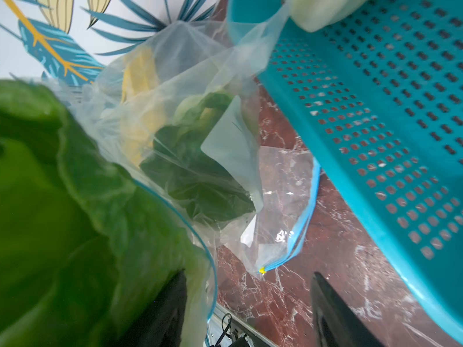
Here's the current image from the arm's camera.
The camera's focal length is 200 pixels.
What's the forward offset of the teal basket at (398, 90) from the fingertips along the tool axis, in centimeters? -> 15.1 centimeters.
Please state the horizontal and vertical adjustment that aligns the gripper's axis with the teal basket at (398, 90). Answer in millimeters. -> 155 millimeters right; 67 millimeters up.
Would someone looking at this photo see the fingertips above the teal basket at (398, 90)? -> No.
